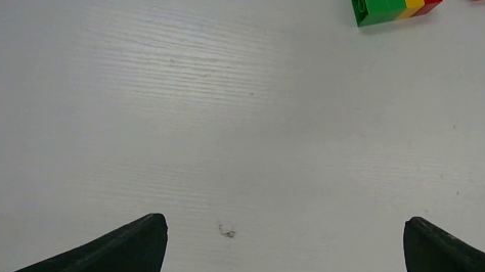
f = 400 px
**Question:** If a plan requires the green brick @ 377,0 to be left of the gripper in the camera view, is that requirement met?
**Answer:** no

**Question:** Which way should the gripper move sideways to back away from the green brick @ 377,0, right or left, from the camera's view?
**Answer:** left

